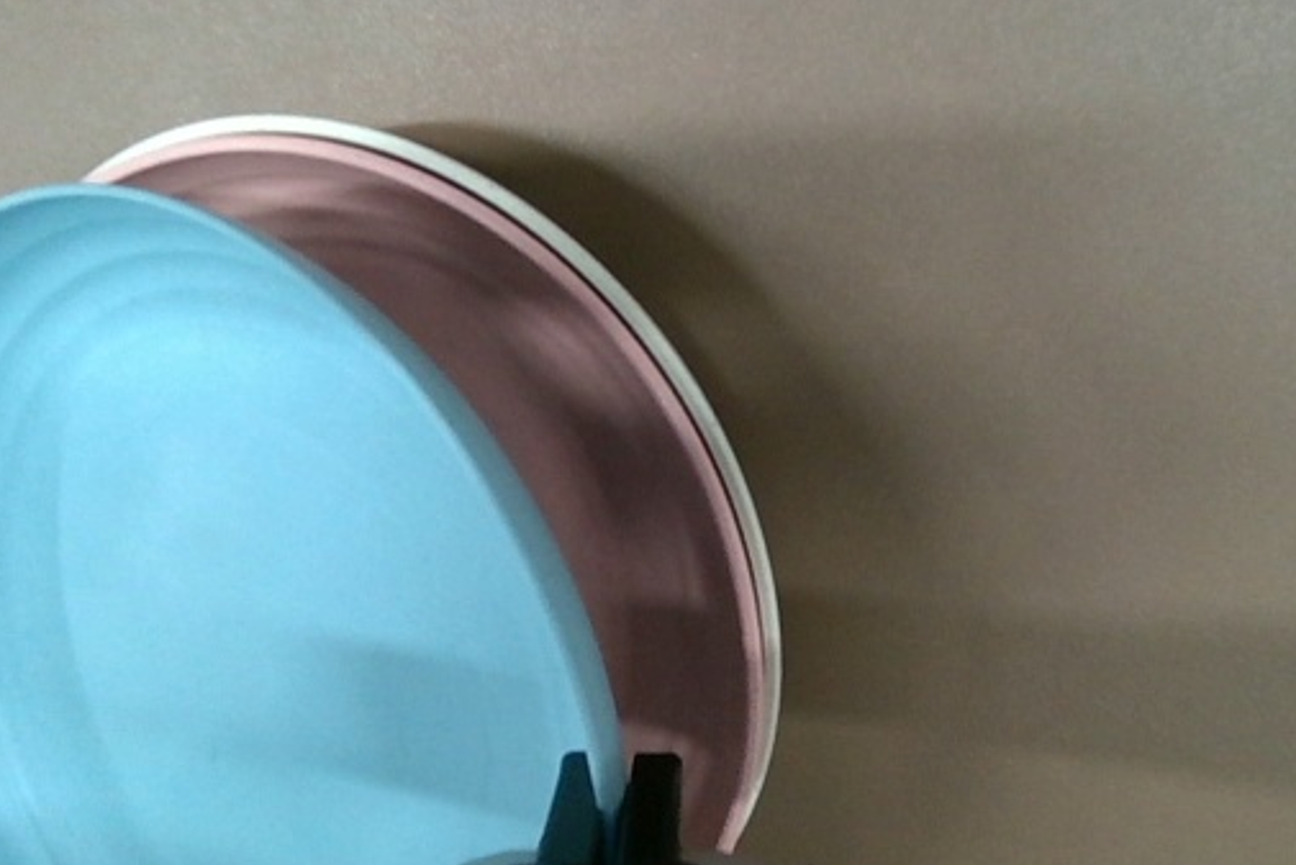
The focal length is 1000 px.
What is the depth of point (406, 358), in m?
0.133
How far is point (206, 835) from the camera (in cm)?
20.0
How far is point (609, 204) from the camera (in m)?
0.194
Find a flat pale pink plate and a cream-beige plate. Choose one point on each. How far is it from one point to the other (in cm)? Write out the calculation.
Flat pale pink plate: at (645, 512), depth: about 17.9 cm
Cream-beige plate: at (735, 496), depth: about 16.9 cm
Offset in the image plane: about 1.6 cm
Depth offset = 17.9 - 16.9 = 1.0 cm
Distance = sqrt(offset in the image plane^2 + depth offset^2) = sqrt(1.6^2 + 1.0^2) = 1.9 cm
